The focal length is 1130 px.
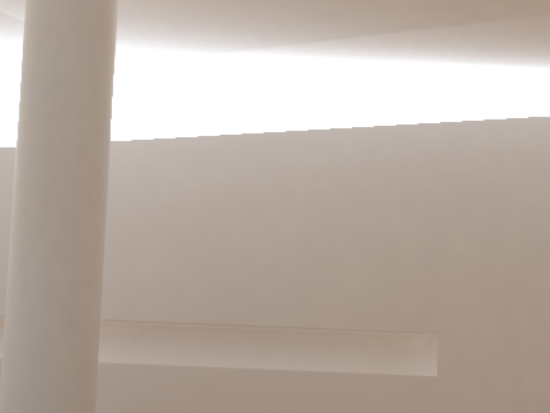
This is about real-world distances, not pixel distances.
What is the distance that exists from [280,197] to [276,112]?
580 mm

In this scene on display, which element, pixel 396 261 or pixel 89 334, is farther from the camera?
pixel 396 261

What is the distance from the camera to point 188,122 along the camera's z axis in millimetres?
7097

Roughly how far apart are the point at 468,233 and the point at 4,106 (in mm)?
2982

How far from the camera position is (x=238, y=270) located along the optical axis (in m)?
6.78

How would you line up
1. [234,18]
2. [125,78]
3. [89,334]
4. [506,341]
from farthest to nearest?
[125,78]
[506,341]
[234,18]
[89,334]

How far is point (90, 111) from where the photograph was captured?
5.06 m

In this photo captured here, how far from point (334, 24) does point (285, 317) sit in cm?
172

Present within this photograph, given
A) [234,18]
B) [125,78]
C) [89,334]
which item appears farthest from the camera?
[125,78]

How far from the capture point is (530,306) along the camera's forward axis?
6752 mm

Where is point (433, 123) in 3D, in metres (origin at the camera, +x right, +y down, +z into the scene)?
(0.96, -0.49, 6.98)

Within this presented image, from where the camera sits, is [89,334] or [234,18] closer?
[89,334]

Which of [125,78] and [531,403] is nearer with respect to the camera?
[531,403]

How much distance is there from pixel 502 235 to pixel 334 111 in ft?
4.20

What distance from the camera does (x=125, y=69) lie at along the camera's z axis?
23.4 ft

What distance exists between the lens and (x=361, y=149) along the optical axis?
695 cm

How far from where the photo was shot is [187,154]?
6.93 metres

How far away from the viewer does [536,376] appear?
667 centimetres

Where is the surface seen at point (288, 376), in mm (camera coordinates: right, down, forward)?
(84, 1010, 6650)

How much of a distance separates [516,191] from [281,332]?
165cm

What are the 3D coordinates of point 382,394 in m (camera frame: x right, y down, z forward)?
(0.64, 1.11, 6.64)

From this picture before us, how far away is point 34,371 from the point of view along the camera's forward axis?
4.76 meters

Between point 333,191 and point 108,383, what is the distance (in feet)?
5.85
